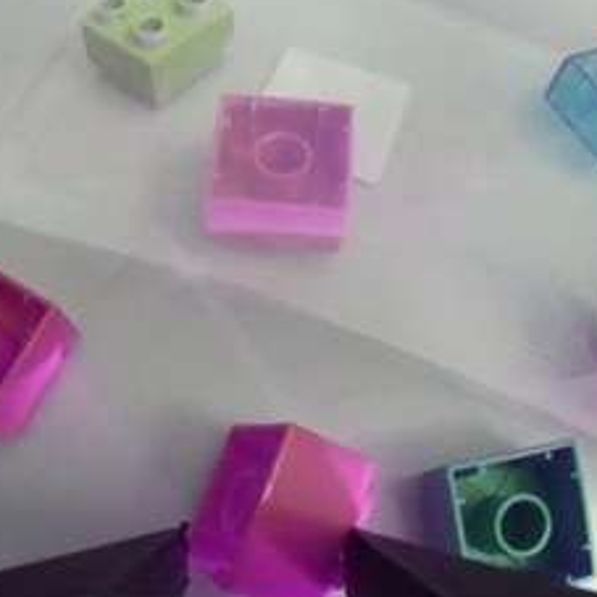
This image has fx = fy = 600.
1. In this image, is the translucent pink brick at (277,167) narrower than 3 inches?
Yes.
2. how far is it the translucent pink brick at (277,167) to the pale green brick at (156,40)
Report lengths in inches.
2 inches.
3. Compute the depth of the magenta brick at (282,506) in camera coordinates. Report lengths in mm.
109 millimetres.
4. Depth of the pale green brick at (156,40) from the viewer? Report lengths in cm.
14 centimetres.
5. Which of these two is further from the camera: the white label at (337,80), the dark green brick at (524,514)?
The white label.
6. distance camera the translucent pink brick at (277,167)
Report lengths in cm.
13 centimetres.
